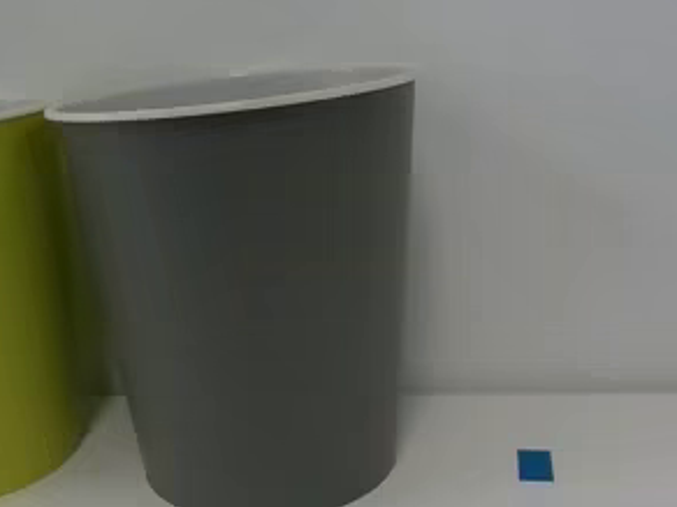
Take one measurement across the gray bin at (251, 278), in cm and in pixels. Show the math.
True size ≈ 16.1 cm
Edges: (109, 321), (402, 274)
Size in the image = √((402 - 109)² + (321 - 274)²) = 297 px
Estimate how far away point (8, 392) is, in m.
0.544
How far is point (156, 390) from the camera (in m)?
0.497
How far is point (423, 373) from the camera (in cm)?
64.2
